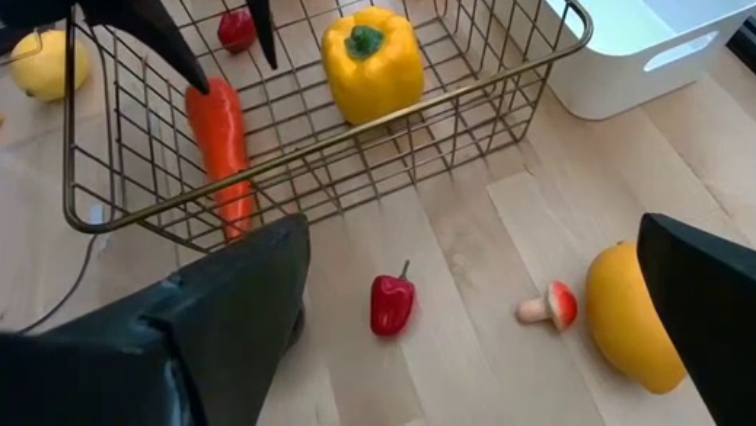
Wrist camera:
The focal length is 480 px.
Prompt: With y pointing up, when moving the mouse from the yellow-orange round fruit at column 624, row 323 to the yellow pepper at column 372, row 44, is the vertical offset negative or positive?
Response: positive

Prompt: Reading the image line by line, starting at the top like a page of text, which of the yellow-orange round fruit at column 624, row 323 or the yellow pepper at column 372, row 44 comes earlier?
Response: the yellow pepper

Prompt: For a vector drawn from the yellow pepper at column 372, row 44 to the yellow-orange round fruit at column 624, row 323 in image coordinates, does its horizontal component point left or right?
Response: right

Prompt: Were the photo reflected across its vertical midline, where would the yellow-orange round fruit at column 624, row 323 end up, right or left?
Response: left

